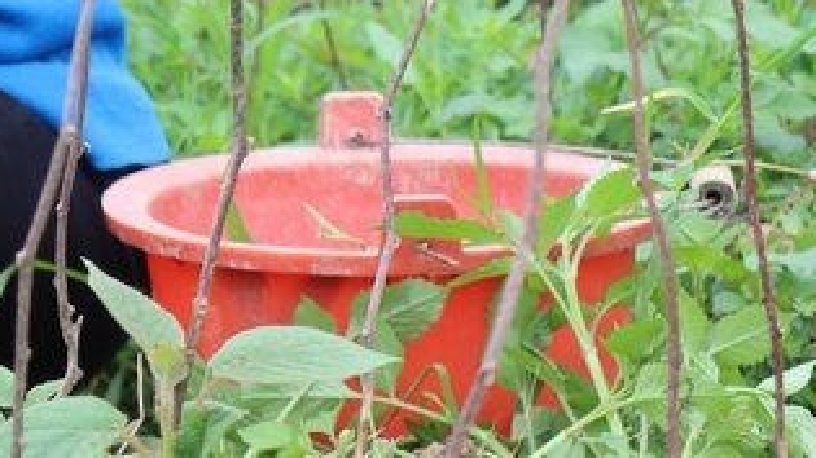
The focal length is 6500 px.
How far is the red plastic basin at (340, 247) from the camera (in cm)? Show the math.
Edges: (116, 182), (625, 323)
Physical size ≈ 25.1 cm
Apparent size = √((625 - 116)² + (323 - 182)²) = 528 px
Depth = focal length × physical size / apparent size = 6500 × 25.1 / 528 = 309.0 cm
